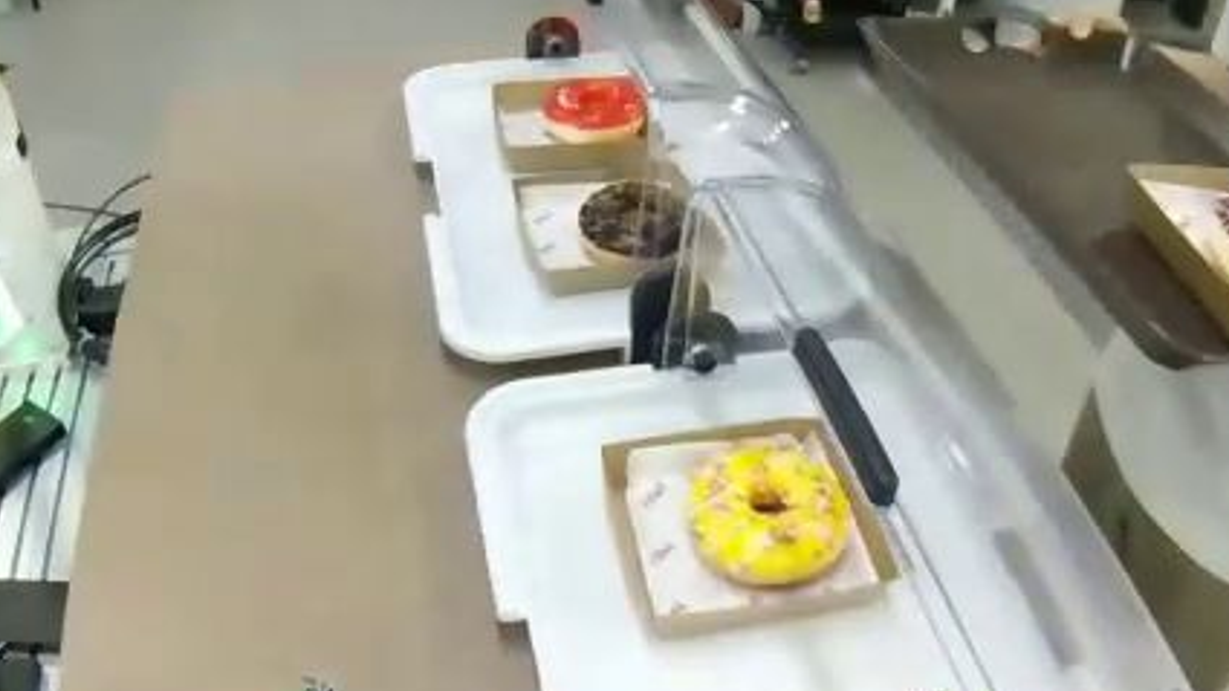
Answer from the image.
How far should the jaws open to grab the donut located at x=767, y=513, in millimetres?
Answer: 93
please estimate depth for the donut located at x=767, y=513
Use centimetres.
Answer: 59.3
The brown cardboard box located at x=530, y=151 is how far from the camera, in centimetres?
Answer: 88.0
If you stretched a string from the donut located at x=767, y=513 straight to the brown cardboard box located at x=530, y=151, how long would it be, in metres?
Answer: 0.432
